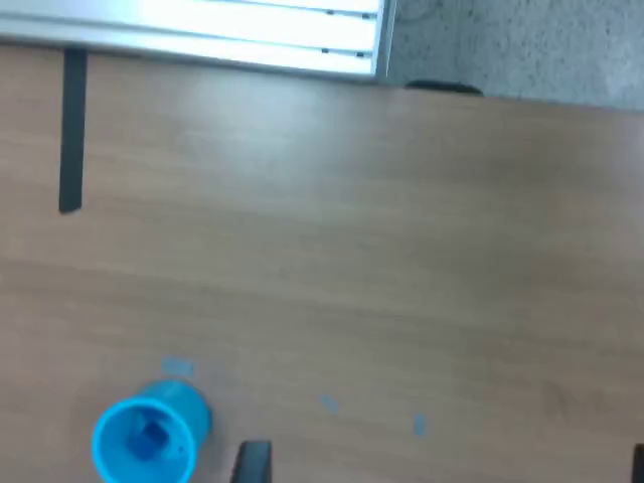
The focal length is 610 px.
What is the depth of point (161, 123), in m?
0.598
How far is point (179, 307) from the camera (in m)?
0.625
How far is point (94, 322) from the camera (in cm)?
63.8
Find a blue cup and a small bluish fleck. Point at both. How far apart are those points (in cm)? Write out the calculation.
Blue cup: pixel (148, 437), depth ≈ 61.7 cm
Small bluish fleck: pixel (327, 401), depth ≈ 62.3 cm
Difference across the image ≈ 18.1 cm
Depth difference = 62.3 - 61.7 = 0.6 cm
Distance = √(difference across the image² + depth difference²) = √(18.1² + 0.6²) = 18.1 cm
